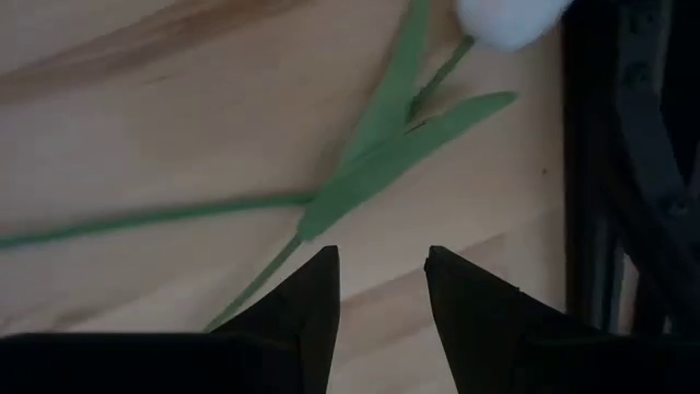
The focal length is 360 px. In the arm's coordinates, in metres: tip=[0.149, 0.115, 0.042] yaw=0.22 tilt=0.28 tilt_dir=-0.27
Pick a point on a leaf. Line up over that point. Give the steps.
Leaf: pixel (351, 189)
Spot straight below the gripper: (346, 183)
Offset right in the image ≈ 0.003 m
Offset up in the image ≈ -0.005 m
Image right, in the arm's axes = (cos(yaw), sin(yaw)) = (cos(0.22), sin(0.22)) = (0.976, 0.218)
Image up, in the arm's axes = (-sin(yaw), cos(yaw)) = (-0.218, 0.976)
Move = offset right * image right + offset up * image up = 0.003 * (0.976, 0.218) + (-0.005) * (-0.218, 0.976) = (0.004, -0.004) m
New position = tip + move = (0.149, 0.115) + (0.004, -0.004) = (0.153, 0.111) m
Length of the move = sqrt(0.004^2 + (-0.004)^2) = 0.006 m
Lined up to begin with (within 0.02 m)? 0.006 < 0.02, so yes
